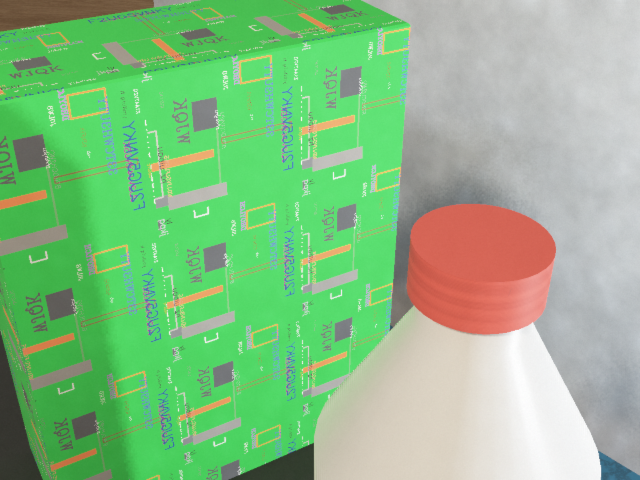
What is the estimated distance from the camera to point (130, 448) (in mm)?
332

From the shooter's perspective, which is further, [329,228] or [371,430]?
[329,228]

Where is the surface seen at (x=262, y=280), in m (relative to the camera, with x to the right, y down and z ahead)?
(-0.022, 0.016, 0.325)

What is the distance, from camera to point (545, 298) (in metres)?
0.173

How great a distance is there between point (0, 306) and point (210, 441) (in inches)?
4.06

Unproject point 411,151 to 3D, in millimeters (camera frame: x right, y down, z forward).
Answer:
(111, -107, 1010)

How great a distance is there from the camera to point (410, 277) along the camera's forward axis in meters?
0.176

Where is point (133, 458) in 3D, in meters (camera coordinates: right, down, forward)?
(-0.075, 0.088, 0.335)

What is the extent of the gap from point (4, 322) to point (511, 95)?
26.27 inches

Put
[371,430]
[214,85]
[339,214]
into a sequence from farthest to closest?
[339,214] > [214,85] > [371,430]

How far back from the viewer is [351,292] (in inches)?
13.96

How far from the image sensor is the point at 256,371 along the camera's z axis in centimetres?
34.8

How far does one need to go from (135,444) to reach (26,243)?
0.348ft

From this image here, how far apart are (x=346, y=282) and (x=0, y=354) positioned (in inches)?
8.15

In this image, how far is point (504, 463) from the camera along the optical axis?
177 millimetres

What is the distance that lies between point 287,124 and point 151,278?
73 mm

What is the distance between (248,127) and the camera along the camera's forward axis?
0.945 feet

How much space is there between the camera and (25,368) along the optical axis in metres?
0.293

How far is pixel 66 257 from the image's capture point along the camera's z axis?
27.6 cm

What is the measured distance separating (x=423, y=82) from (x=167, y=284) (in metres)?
0.703

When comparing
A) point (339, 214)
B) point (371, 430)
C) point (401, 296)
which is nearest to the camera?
point (371, 430)

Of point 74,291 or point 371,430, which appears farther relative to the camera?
point 74,291
